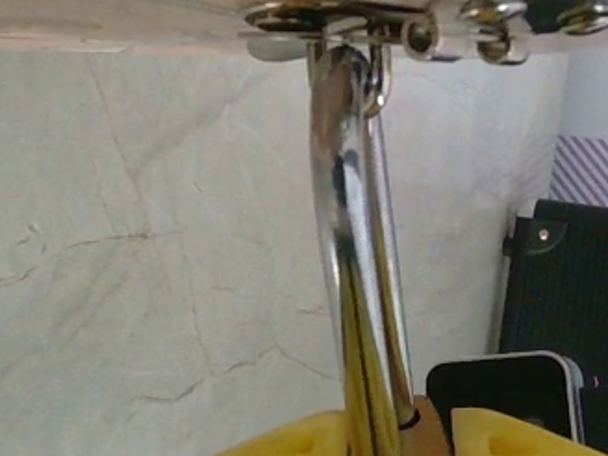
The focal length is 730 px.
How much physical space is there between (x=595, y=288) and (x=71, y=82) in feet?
1.254

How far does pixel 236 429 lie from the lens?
0.251 meters

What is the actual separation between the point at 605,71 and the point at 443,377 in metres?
0.550

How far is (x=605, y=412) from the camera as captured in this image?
0.196 metres

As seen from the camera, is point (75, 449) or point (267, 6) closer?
point (267, 6)

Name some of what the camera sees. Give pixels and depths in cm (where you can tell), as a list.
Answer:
- padlock (358, 282): 7.3 cm
- clasp (432, 19)

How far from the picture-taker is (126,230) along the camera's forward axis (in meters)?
0.194

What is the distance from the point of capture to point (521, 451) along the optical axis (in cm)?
7.7

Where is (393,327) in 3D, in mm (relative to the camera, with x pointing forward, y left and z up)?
(77, -10, -10)

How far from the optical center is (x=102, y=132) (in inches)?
7.12

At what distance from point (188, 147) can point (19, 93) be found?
5.6 centimetres

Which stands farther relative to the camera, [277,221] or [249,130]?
[277,221]

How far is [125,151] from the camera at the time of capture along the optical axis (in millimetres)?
188

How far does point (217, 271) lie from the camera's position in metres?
0.229

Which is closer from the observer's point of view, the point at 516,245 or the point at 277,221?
the point at 277,221

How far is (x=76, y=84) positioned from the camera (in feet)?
0.565

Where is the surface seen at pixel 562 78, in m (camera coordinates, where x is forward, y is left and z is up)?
(0.606, -0.225, 0.130)

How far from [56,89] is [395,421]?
0.123m
